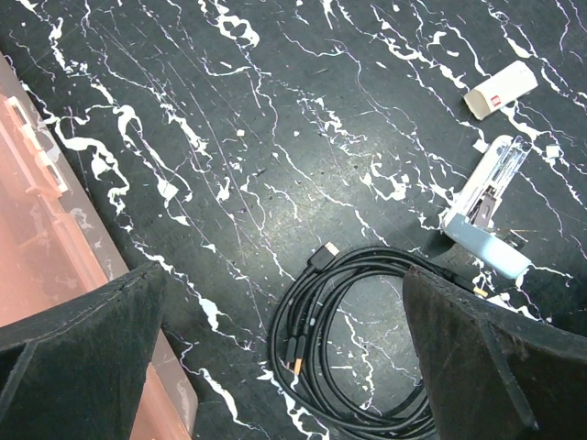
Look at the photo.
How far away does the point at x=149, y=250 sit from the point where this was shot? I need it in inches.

13.0 in

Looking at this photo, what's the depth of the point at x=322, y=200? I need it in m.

0.345 m

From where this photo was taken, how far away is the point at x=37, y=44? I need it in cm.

34.9 cm

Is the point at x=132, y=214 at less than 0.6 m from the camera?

yes

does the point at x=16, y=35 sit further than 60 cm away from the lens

no

